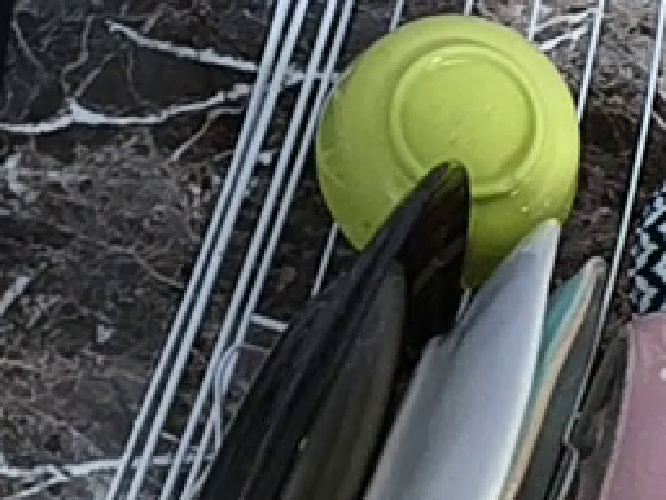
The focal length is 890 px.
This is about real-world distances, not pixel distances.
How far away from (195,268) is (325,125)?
94 millimetres

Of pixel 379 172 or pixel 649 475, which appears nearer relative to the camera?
pixel 649 475

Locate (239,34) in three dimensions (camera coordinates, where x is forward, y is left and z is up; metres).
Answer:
(0.403, 0.042, 0.099)

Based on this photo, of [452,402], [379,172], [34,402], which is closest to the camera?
[452,402]

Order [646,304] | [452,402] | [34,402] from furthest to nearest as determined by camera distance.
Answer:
[34,402] > [646,304] > [452,402]

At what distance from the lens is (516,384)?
7.12 inches

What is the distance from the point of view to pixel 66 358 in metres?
0.383

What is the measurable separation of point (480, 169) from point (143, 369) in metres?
0.170

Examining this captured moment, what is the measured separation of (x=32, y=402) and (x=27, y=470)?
31mm

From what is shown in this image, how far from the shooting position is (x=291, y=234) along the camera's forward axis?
39.0 centimetres

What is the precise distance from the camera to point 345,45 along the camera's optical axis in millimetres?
401

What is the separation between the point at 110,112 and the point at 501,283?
24.5 cm

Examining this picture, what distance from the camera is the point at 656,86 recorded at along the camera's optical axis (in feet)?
1.317

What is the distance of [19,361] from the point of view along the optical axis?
38.2 cm

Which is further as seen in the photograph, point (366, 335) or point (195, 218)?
point (195, 218)

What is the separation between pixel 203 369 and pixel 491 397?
22.1 cm

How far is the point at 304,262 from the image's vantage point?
38.8cm

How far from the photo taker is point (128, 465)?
1.237 feet

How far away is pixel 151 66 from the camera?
400mm

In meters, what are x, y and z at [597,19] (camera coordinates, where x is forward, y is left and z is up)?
(0.399, -0.127, 0.104)

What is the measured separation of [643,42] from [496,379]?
0.277 m

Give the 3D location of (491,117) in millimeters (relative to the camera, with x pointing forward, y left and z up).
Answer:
(322, -59, 47)
